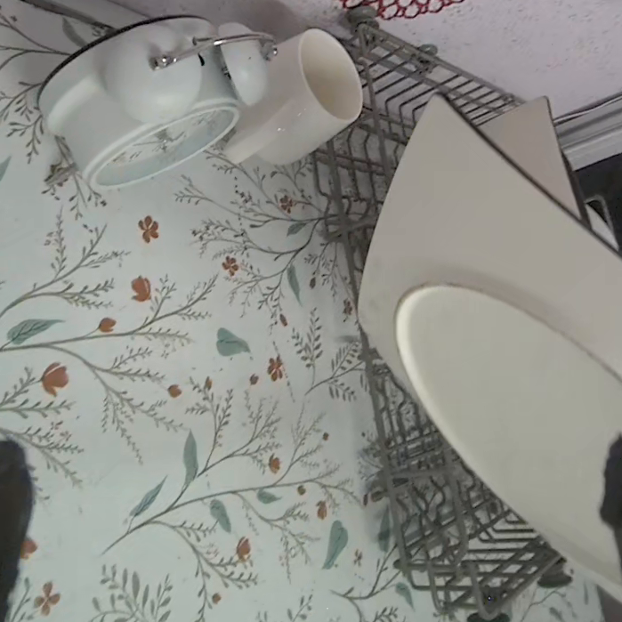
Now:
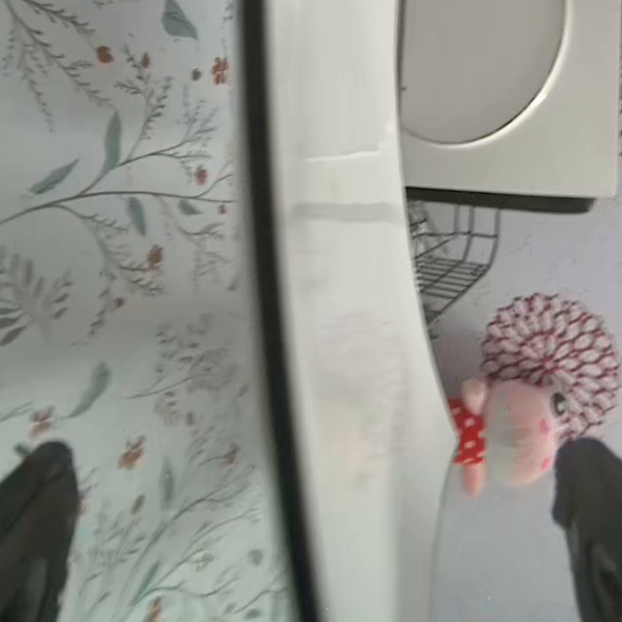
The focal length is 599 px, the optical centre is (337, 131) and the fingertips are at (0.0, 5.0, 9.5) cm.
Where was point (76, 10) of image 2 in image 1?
[149, 366]
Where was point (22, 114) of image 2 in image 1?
[118, 456]
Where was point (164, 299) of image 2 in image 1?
[258, 588]
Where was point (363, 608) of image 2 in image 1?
out of view
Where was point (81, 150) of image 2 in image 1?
[166, 471]
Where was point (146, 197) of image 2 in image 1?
[226, 496]
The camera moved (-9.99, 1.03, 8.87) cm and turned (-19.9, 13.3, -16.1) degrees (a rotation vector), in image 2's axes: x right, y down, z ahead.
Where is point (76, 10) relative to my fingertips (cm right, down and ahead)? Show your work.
In image 1: (149, 366)
Lens distortion: small
Corrected for the turn = (149, 366) rotated by (19.9, -13.3, 16.1) degrees = (-35, 79)
Disparity in x = -35 - 76 = -111 px
Pixels from centre = -35 - 337 = -372 px
Depth = (focal length × move right - pixels from centre × move ahead) / disparity = (599 × (-9.99) - (-372) × 8.87) / (-111) = (-5984.01 - (-3299.64)) / (-111) = -2684.37 / (-111) = 24.2 cm
Right of the camera ≈ -10.4 cm
Down from the camera ≈ -4.6 cm
Offset = (right, down, depth) - fingertips = (-10.4, -4.6, 24.2) - (0.0, 5.0, 9.5) = (-10.4, -9.6, 14.7) cm
Would the fingertips close on that exact spot? no
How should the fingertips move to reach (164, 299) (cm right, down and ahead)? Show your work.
In image 1: (258, 588)
Lens distortion: small
Corrected for the turn = (258, 588) rotated by (19.9, -13.3, 16.1) degrees = (49, 290)
Disparity in x = 49 - 164 = -115 px
Pixels from centre = 49 - 337 = -288 px
Depth = (focal length × move right - pixels from centre × move ahead) / disparity = (599 × (-9.99) - (-288) × 8.87) / (-115) = (-5984.01 - (-2554.56)) / (-115) = -3429.45 / (-115) = 29.8 cm
Right of the camera ≈ -8.6 cm
Down from the camera ≈ 7.9 cm
Offset = (right, down, depth) - fingertips = (-8.6, 7.9, 29.8) - (0.0, 5.0, 9.5) = (-8.6, 2.9, 20.3) cm
Would the fingertips close on that exact spot? no
